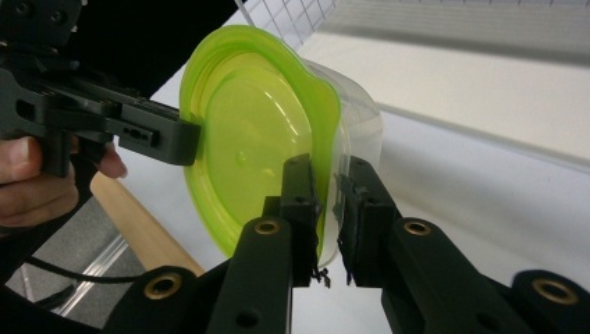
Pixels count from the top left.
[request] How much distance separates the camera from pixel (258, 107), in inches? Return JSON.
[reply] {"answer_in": 5.0}
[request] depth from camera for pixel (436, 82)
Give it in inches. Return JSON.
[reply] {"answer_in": 11.2}
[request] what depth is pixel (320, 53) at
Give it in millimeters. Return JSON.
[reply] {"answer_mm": 374}
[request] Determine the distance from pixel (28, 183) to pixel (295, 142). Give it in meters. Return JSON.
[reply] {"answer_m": 0.172}
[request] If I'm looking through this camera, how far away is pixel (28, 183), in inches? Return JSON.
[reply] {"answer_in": 7.0}
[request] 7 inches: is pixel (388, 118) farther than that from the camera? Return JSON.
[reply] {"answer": true}
